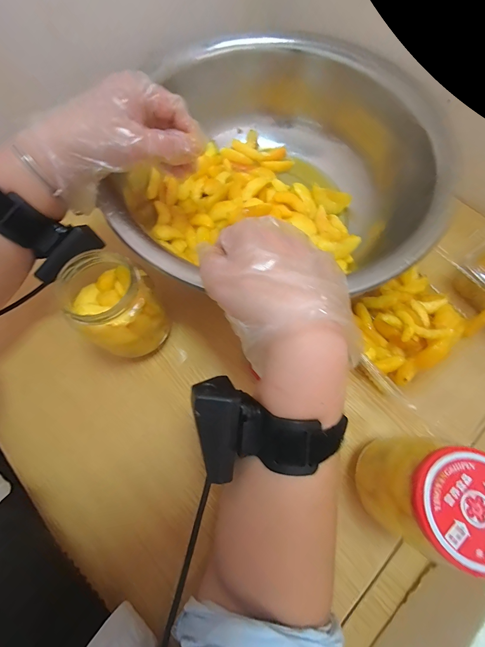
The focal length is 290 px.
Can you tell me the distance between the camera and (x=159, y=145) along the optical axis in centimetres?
25.5

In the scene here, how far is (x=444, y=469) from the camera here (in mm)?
191

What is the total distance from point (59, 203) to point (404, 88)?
1.348 ft

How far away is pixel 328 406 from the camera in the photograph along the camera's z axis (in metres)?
0.187

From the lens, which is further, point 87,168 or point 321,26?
point 321,26

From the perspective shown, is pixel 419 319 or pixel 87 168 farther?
pixel 419 319

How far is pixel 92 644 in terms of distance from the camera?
191 mm

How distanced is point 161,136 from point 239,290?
17.1 centimetres

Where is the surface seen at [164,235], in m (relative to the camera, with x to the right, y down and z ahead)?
(-0.090, -0.101, 0.333)

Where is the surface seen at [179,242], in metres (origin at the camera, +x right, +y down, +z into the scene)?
(-0.076, -0.098, 0.349)

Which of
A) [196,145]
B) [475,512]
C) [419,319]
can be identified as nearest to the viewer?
[475,512]

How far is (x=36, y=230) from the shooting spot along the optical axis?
0.270 meters

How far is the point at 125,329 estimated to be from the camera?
26.5 centimetres

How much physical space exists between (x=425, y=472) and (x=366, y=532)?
0.435 feet

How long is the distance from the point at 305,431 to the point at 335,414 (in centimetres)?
2.8

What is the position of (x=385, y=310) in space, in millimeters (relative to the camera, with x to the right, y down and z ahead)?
(163, -15, 329)

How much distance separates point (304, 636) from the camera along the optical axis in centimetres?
18.5

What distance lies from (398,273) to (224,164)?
30.4 cm

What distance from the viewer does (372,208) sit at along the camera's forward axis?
1.239ft

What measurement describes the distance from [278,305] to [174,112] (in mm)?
218

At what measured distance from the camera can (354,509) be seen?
0.940 feet

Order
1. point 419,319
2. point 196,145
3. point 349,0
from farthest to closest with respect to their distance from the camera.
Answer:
point 349,0, point 419,319, point 196,145

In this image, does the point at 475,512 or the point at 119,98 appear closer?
the point at 475,512
